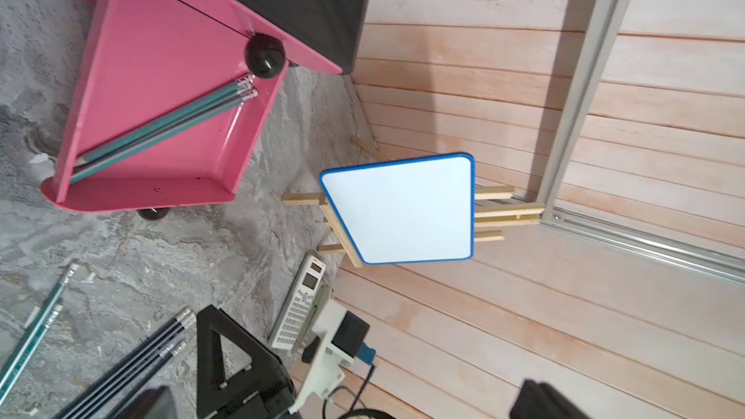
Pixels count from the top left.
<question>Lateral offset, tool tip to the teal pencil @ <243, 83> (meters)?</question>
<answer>left by 0.101 meters</answer>
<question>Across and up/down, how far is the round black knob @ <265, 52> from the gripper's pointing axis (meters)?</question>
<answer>left by 0.057 meters and up by 0.052 meters</answer>
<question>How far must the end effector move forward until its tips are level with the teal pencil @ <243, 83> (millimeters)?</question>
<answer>313 millimeters</answer>
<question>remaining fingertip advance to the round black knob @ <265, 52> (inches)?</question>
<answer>8.5 inches</answer>
